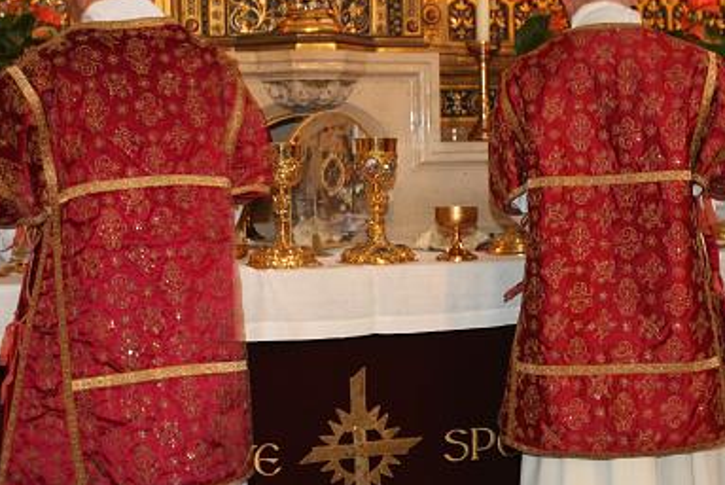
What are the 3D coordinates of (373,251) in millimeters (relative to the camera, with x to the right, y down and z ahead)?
(37, 27, 4467)

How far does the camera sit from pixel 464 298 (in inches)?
173

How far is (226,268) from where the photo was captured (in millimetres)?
3733

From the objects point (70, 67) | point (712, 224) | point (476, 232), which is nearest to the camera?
point (70, 67)

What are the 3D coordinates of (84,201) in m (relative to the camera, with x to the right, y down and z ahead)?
(-0.70, -0.10, 3.57)

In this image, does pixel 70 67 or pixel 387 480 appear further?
pixel 387 480

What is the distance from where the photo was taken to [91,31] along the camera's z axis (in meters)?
3.62

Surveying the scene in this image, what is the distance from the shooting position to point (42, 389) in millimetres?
3634

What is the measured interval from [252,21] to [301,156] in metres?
1.45

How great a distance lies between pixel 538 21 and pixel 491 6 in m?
0.63

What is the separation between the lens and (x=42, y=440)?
362 cm

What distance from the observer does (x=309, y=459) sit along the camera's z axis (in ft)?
14.4

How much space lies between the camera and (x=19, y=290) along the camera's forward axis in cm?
410

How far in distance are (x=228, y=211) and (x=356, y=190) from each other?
1.50 meters

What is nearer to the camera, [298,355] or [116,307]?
[116,307]

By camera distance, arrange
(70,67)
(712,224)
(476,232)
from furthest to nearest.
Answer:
(476,232), (712,224), (70,67)

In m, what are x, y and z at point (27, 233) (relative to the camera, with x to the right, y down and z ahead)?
(-0.93, -0.02, 3.91)

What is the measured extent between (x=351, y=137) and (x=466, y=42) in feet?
3.78

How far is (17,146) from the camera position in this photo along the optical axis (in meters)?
3.60

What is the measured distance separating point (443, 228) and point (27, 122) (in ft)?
5.17

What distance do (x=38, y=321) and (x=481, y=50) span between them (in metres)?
2.58

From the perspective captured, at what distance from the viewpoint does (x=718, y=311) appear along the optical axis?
4.07 metres
